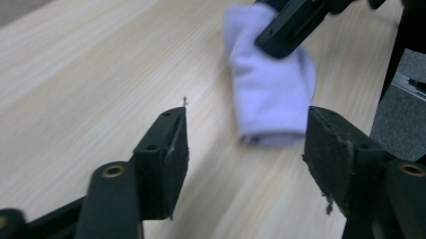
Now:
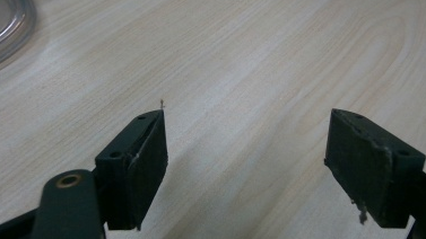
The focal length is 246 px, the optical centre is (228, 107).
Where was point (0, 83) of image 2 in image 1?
out of view
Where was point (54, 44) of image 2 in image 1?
out of view
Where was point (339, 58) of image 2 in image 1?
[227, 152]
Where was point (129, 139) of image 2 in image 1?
on the gripper
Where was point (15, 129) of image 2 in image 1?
out of view
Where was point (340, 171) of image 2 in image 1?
on the gripper
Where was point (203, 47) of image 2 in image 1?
[62, 163]
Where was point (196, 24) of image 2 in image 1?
[54, 130]
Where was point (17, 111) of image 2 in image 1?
out of view
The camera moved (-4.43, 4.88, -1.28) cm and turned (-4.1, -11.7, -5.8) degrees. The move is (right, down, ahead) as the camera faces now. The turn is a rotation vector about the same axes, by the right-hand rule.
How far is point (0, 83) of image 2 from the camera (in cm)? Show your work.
Same point in image 1: out of view, so can't triangulate
Depth by eye ≈ 13.3 cm
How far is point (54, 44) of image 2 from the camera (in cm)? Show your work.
Same point in image 1: out of view, so can't triangulate
Depth by eye ≈ 14.7 cm
